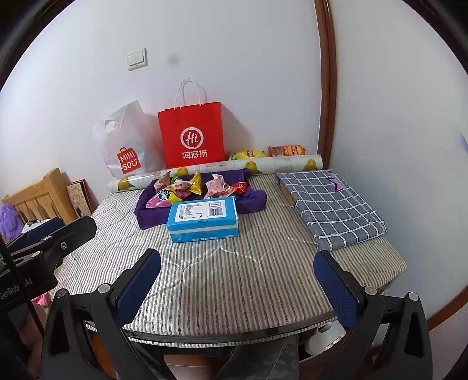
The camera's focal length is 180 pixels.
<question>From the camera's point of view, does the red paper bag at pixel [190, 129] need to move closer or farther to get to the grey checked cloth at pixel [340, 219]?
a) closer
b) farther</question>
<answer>a</answer>
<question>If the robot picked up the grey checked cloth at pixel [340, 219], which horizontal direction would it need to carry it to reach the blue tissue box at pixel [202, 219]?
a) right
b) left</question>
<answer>b</answer>
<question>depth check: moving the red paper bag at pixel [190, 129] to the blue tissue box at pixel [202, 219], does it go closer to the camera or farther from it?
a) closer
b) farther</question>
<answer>a</answer>
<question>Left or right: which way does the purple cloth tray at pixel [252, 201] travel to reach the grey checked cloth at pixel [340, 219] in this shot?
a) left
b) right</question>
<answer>b</answer>
